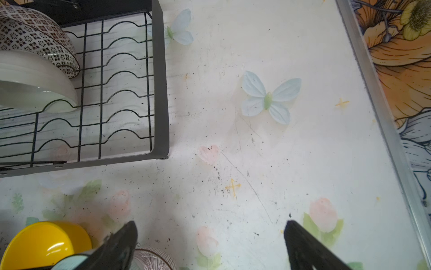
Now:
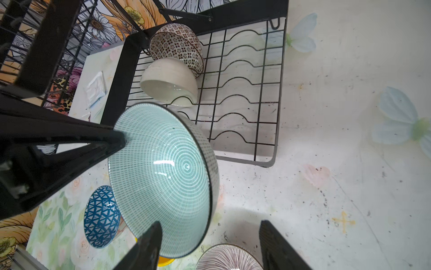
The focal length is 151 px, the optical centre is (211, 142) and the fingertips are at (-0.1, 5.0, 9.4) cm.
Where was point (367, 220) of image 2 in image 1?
[248, 179]
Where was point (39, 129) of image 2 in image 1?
out of view
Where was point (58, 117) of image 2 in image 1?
out of view
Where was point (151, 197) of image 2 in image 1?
out of view
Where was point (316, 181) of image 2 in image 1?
[209, 159]
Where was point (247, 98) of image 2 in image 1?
[135, 92]
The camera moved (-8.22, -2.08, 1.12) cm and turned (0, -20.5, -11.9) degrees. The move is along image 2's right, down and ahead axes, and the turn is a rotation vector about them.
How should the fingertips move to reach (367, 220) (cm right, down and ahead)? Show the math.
Match in image 1: (248, 179)
Lens distortion: small
Corrected for the turn = (248, 179) rotated by (0, 20.5, 11.9) degrees = (303, 199)
Shift in x = 303 - 367 = -64 px
Pixels from centre = 303 - 211 = 92 px
Depth = (focal length · move right - pixels from centre · move ahead) / shift = (151 · (-8.22) - 92 · 1.12) / (-64) = (-1241.22 - 103.04) / (-64) = -1344.26 / (-64) = 21.0 cm
Right of the camera ≈ 21.9 cm
Down from the camera ≈ 10.0 cm
From the fingertips = (right, down, depth) - fingertips = (21.9, 10.0, 21.0) - (-0.1, 5.0, 9.4) = (22.0, 5.0, 11.6) cm
Between the fingers? no
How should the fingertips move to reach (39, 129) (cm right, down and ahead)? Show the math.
Match in image 1: out of view, so can't triangulate
Estimated depth ≈ 9.8 cm
Right of the camera = (x - centre x) · depth / focal length = (39 - 211) · 9.8 / 151 = -11.2 cm
Down from the camera = (y - centre y) · depth / focal length = (129 - 142) · 9.8 / 151 = -0.8 cm
From the fingertips = (right, down, depth) - fingertips = (-11.2, -0.8, 9.8) - (-0.1, 5.0, 9.4) = (-11.1, -5.8, 0.4) cm
Between the fingers? no
